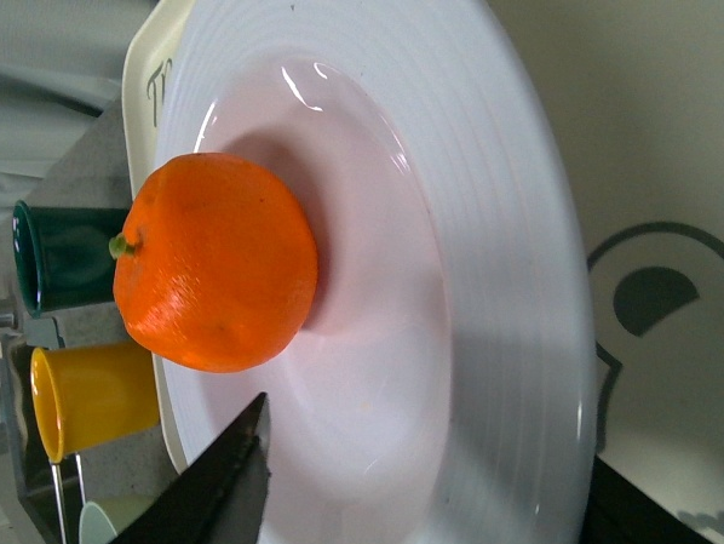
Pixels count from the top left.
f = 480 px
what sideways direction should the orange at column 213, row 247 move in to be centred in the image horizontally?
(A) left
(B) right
(B) right
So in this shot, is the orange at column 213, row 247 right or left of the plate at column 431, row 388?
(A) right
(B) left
(B) left
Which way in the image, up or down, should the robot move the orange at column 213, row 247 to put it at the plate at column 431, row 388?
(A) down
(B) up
(A) down
